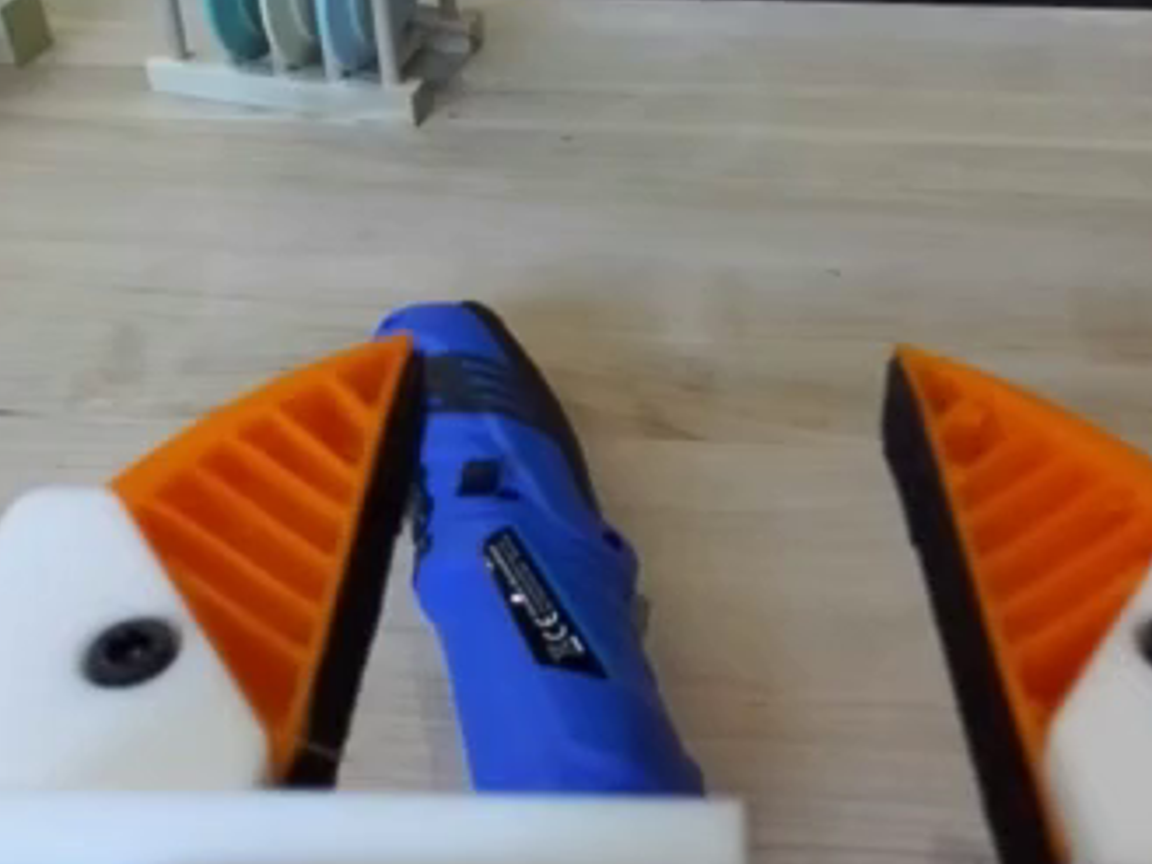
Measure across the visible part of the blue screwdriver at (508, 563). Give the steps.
True size ≈ 5.3 cm
Opposite edges: (414, 591), (615, 532)
Size in pixels = √((615 − 414)² + (591 − 532)²) = 209 px
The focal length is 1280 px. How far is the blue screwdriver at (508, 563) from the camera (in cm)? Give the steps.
Distance = focal length × true size / size in pixels = 1280 × 5.3 / 209 = 32.5 cm
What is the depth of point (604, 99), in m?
0.55
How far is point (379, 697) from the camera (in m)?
0.33
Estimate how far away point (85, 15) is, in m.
0.60
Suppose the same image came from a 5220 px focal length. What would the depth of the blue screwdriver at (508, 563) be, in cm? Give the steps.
Distance = focal length × true size / size in pixels = 5220 × 5.3 / 209 = 132.4 cm
